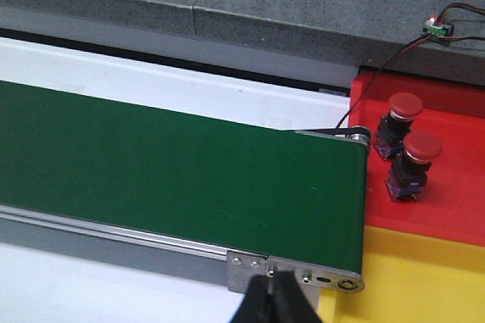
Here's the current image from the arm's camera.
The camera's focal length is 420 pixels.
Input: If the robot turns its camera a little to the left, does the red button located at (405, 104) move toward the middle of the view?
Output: No
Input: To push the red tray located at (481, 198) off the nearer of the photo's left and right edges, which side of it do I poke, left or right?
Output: Left
